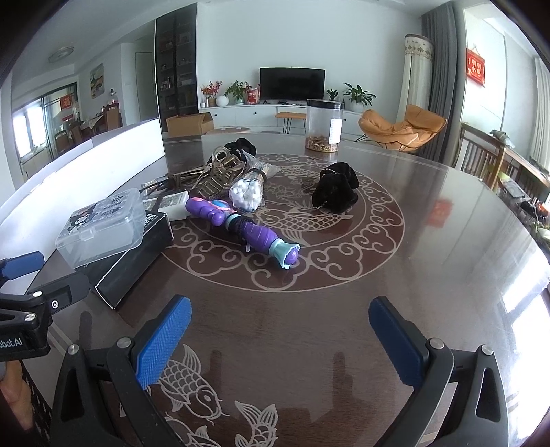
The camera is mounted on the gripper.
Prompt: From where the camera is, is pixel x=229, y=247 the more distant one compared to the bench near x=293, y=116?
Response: no

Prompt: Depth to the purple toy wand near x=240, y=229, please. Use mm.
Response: 191 mm

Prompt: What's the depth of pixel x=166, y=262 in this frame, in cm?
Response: 19.2 cm

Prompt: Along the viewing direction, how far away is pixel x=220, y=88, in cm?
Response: 280.8 cm

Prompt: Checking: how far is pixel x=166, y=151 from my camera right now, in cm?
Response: 50.2 cm

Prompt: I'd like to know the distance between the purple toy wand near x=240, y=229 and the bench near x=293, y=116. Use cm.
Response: 269.0 cm

